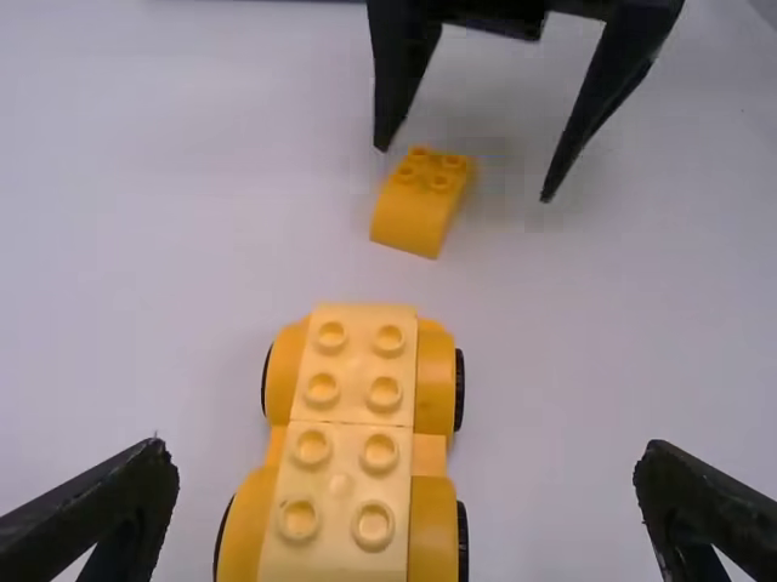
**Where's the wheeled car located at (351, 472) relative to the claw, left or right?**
left

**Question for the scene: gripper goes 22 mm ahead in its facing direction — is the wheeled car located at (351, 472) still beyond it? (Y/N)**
N

